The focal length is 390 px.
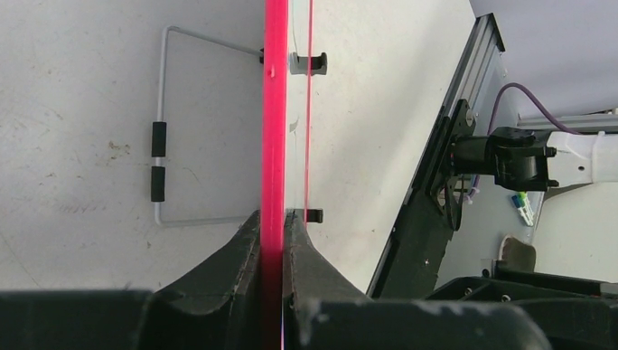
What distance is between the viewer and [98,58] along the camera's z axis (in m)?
0.26

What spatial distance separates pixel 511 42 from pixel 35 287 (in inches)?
34.14

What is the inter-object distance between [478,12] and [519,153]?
353 mm

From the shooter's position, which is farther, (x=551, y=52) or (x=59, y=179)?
(x=551, y=52)

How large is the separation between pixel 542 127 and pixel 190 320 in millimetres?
1008

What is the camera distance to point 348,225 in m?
0.47

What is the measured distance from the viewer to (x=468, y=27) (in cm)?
70.2

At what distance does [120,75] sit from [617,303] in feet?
1.08

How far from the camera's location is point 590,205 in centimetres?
246.9

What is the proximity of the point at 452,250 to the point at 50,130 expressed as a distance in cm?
63.0

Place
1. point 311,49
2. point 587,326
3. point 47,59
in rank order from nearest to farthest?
point 587,326 → point 47,59 → point 311,49

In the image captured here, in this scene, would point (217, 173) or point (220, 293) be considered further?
point (217, 173)

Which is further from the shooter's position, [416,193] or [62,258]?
[416,193]

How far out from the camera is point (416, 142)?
0.58 meters

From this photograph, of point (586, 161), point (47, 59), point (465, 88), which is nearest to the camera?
point (47, 59)

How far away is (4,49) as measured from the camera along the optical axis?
0.726 feet

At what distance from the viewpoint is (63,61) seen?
9.61 inches

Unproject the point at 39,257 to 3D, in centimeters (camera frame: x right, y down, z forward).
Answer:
(-17.2, 5.2, 23.8)

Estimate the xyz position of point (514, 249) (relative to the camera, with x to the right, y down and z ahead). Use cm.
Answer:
(45.2, 16.3, 87.9)

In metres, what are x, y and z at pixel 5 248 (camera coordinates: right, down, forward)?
(-0.184, 0.044, 0.225)

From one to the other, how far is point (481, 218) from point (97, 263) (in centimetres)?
70.9

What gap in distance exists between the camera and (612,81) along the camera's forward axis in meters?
0.77

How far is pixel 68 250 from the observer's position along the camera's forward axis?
0.821 ft
